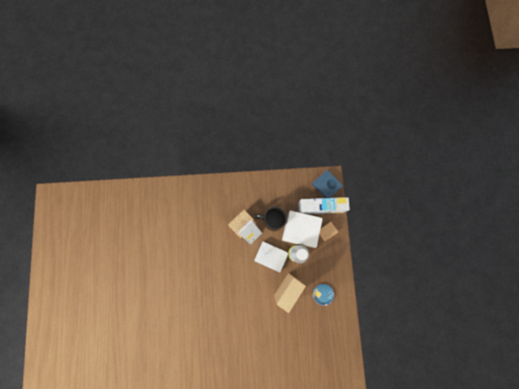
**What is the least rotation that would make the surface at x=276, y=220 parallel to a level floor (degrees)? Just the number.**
0

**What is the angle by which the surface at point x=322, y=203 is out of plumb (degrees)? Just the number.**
90

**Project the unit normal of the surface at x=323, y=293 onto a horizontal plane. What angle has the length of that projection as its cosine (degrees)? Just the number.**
90

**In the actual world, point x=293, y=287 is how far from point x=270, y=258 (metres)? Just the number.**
0.161

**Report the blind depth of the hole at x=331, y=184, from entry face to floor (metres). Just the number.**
0.012

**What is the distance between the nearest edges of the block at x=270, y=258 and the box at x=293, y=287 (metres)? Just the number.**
0.026

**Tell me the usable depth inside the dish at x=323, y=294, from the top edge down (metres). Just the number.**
0.008

